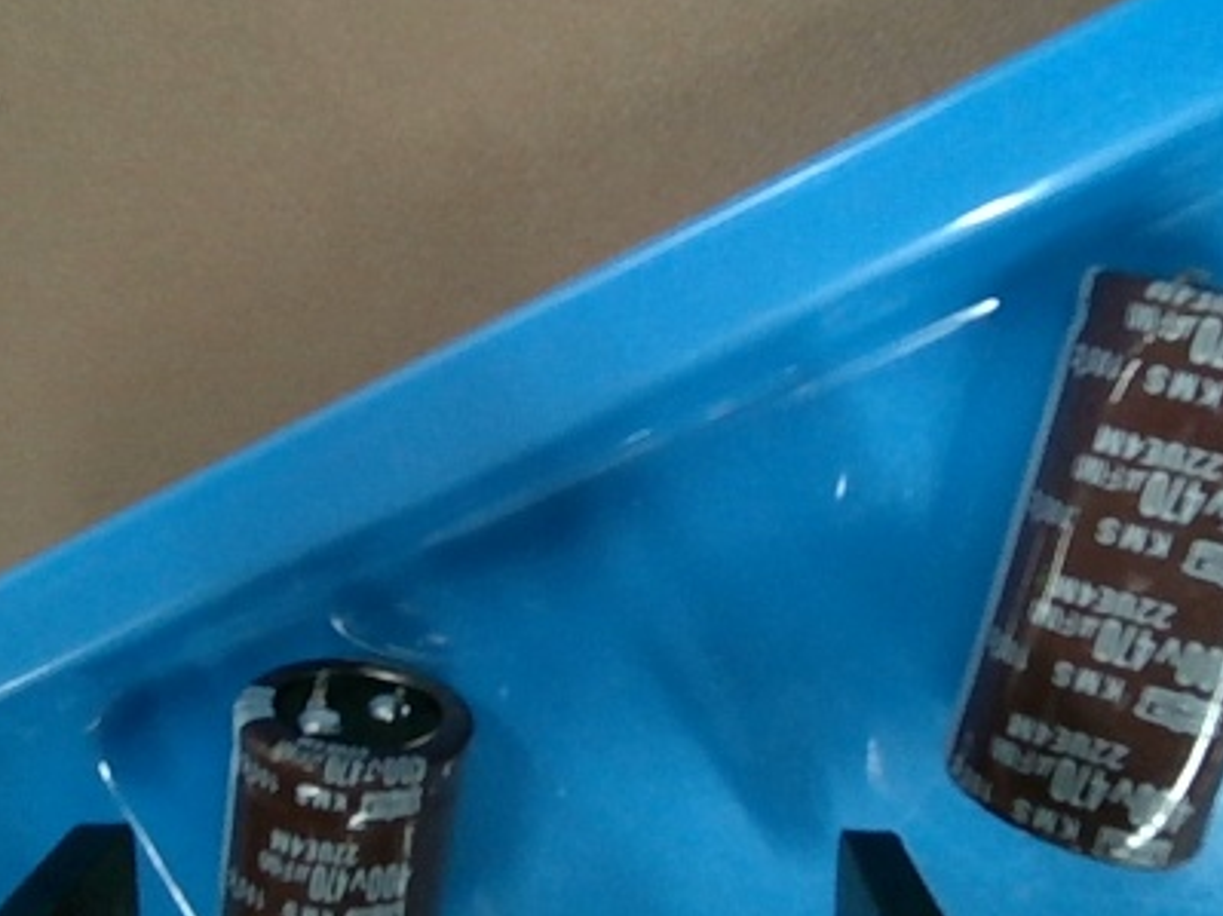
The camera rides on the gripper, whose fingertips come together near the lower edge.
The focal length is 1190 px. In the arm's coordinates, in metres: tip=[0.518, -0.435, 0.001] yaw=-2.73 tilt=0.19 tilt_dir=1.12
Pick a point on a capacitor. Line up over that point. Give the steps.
Capacitor: at (341, 868)
Where the gripper would land: (494, 873)
Offset right in the image ≈ -0.012 m
Offset up in the image ≈ 0.016 m
Image right, in the arm's axes = (cos(yaw), sin(yaw)) = (cos(-2.73), sin(-2.73)) = (-0.916, -0.400)
Image up, in the arm's axes = (-sin(yaw), cos(yaw)) = (0.400, -0.916)
Move = offset right × image right + offset up × image up = -0.012 × (-0.916, -0.400) + 0.016 × (0.400, -0.916) = (0.017, -0.010) m
Target = tip + move = (0.518, -0.435) + (0.017, -0.010) = (0.535, -0.445) m
Length of the move = √(0.017² + (-0.010)²) = 0.01972 m
Lined up to begin with (within 0.02 m)? 0.01972 < 0.02, so yes
